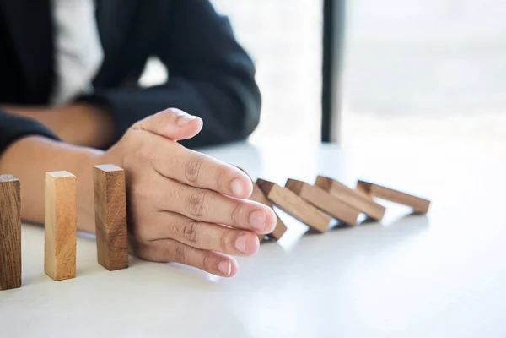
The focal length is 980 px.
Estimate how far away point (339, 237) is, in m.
0.768
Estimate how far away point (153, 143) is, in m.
0.710
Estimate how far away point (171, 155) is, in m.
0.699
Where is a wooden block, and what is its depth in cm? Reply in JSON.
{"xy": [60, 226], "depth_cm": 66.4}
